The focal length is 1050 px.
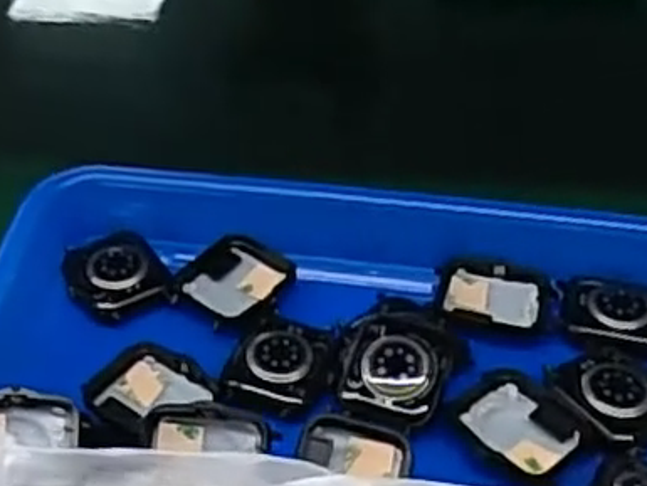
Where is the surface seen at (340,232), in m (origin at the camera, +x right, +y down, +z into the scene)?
(0.007, -0.004, 0.437)

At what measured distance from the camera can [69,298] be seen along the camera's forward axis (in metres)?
0.405

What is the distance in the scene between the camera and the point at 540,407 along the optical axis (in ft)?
1.236

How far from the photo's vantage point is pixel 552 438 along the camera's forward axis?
14.44 inches

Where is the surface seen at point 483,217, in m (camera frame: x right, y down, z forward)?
(0.066, -0.010, 0.438)

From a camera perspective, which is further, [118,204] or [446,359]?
[118,204]

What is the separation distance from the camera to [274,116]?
1.257 metres

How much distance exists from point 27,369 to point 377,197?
0.534 ft

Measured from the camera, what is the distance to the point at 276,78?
1.223 meters

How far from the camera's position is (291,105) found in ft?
4.052

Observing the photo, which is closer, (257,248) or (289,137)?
(257,248)

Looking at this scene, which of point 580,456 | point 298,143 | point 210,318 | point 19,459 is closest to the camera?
point 19,459

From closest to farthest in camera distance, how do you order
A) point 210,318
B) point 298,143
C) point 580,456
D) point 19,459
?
point 19,459
point 580,456
point 210,318
point 298,143

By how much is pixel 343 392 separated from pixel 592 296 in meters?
0.110

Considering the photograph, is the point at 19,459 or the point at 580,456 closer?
the point at 19,459

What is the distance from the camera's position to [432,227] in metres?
0.438

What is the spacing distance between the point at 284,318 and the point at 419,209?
81mm

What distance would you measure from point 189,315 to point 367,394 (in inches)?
3.07

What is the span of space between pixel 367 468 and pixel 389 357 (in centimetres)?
4.8

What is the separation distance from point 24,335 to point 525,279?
0.645ft

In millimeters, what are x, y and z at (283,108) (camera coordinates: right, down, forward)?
(-48, -158, 1243)

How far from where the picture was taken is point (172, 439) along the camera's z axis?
1.123ft

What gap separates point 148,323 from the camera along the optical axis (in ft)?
1.307
